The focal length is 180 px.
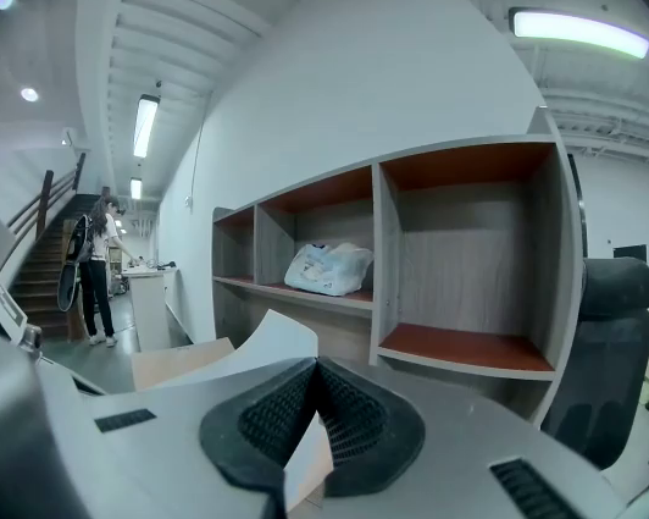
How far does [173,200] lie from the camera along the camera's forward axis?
6.428 feet

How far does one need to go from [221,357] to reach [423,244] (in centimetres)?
64.2

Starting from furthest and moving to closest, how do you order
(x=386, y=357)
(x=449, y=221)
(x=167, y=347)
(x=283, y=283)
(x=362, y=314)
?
1. (x=167, y=347)
2. (x=283, y=283)
3. (x=362, y=314)
4. (x=449, y=221)
5. (x=386, y=357)

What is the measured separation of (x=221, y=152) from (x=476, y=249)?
1332 mm

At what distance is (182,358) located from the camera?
1.359 ft

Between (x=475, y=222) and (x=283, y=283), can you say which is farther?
(x=283, y=283)

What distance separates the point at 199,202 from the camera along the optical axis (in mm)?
1208

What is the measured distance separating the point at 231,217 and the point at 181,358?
1.541 ft

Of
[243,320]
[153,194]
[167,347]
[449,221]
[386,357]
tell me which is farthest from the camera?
[153,194]

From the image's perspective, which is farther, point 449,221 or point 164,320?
point 164,320

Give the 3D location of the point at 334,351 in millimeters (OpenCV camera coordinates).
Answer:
(29, 240, 448)

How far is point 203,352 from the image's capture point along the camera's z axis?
473 millimetres

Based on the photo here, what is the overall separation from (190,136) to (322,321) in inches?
100.09

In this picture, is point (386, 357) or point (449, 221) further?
point (449, 221)

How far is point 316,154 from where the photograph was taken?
50.4 cm

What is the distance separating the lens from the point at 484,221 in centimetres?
26.2

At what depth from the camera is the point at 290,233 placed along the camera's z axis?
52.9 cm

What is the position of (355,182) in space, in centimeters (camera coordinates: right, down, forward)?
(5.7, -14.1, 32.1)

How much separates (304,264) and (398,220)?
0.678 ft

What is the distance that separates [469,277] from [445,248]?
6.7 centimetres

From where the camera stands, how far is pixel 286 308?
22.05 inches

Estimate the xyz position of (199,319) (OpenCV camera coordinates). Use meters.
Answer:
(-0.998, 0.473, 1.241)

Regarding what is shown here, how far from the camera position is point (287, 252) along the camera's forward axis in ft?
1.694
